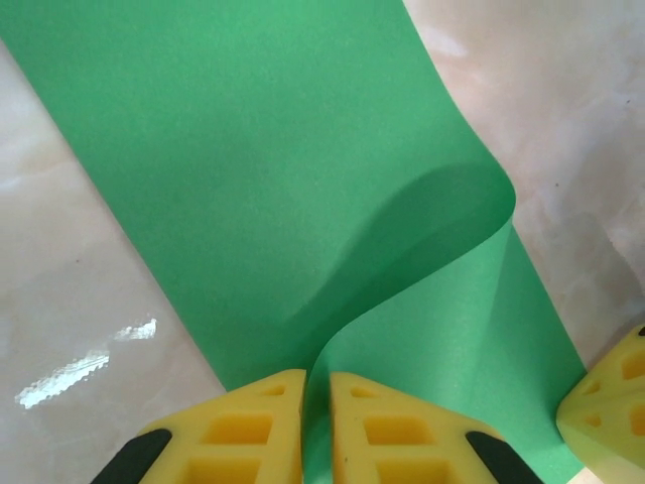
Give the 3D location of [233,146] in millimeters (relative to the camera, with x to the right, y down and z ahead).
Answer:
(-21, -25, 100)

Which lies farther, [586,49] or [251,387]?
[586,49]

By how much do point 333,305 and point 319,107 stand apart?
0.05 meters

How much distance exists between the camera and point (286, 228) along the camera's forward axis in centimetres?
10.3

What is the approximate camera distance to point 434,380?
11.1 cm

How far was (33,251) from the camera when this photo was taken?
8.9 cm

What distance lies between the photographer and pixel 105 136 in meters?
0.09

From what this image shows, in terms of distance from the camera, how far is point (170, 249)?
97 mm

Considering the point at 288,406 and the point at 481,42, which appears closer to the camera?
the point at 288,406

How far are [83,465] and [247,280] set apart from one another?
2.26 inches

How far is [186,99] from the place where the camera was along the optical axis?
0.318ft

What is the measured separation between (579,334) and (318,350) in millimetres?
86

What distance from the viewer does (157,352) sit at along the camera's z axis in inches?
3.78

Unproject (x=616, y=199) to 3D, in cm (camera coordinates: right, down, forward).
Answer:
(9.9, -1.5, 12.9)

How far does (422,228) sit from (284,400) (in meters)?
0.06

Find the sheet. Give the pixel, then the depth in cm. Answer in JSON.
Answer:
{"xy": [242, 151], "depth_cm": 10.1}

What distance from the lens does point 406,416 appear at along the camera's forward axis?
0.231ft

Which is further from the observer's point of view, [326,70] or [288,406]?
[326,70]
